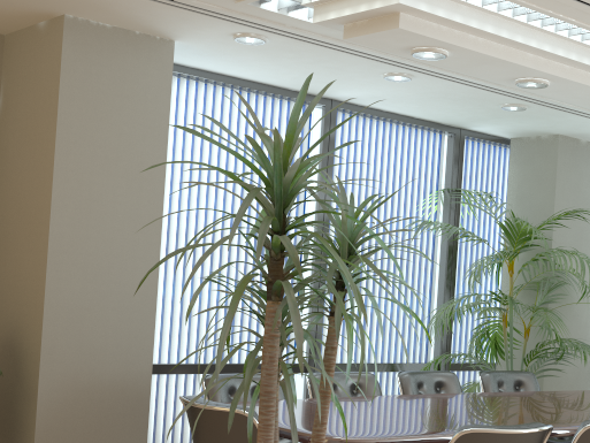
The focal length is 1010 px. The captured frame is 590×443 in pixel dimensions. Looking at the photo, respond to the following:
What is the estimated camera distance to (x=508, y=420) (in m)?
5.71

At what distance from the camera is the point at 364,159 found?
9.07 metres

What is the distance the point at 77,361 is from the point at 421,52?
291cm

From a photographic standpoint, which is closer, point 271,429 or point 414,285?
point 271,429

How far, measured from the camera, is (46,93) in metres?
6.66

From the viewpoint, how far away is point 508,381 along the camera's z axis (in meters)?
8.03

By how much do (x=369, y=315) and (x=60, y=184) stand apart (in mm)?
3556

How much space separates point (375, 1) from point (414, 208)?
4235 millimetres

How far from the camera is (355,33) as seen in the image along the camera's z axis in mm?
5731

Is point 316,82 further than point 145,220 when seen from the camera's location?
Yes

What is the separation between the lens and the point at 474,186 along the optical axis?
32.9 ft

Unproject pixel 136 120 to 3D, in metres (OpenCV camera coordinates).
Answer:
(-1.04, -0.66, 6.84)

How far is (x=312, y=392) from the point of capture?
22.3 feet

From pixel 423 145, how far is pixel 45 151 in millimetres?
4056

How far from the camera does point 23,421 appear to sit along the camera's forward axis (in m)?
6.54

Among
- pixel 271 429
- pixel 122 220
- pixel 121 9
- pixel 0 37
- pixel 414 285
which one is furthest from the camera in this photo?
pixel 414 285

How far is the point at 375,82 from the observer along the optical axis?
7.86 meters

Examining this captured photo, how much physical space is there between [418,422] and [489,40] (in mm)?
2244

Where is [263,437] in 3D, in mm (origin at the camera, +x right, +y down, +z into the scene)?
(-87, 606, 2830)

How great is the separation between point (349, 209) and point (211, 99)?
533 cm

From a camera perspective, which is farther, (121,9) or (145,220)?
(145,220)

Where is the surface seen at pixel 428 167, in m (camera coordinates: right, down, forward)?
(1.27, -0.51, 9.58)

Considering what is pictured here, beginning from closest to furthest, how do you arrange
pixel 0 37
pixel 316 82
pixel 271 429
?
pixel 271 429, pixel 0 37, pixel 316 82
